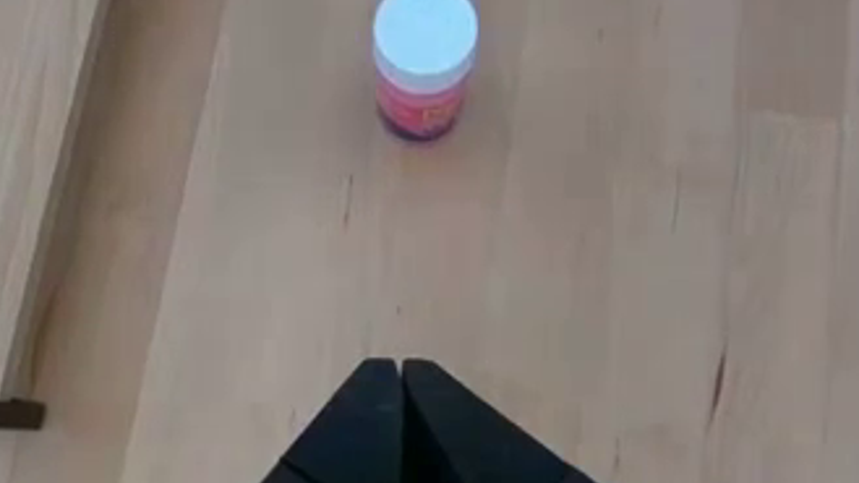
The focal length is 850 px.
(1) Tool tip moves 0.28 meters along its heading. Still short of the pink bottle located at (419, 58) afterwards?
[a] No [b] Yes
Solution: [a]
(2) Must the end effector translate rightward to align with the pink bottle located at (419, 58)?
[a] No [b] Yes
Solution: [b]
